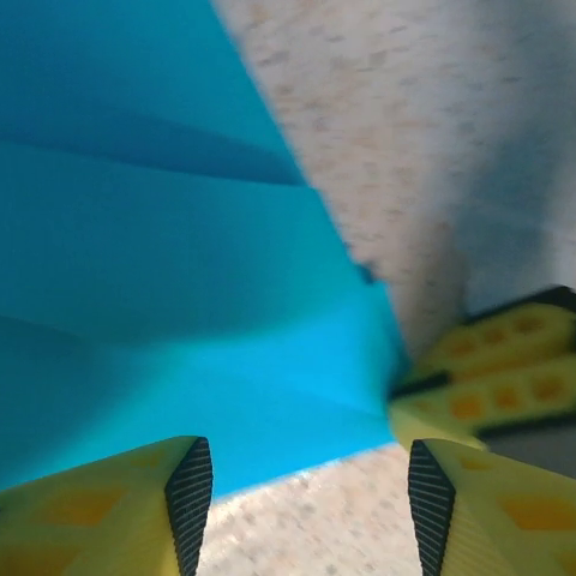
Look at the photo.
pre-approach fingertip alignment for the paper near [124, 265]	left by 3.9cm / up by 3.3cm
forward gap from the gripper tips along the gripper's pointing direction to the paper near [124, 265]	2.0cm
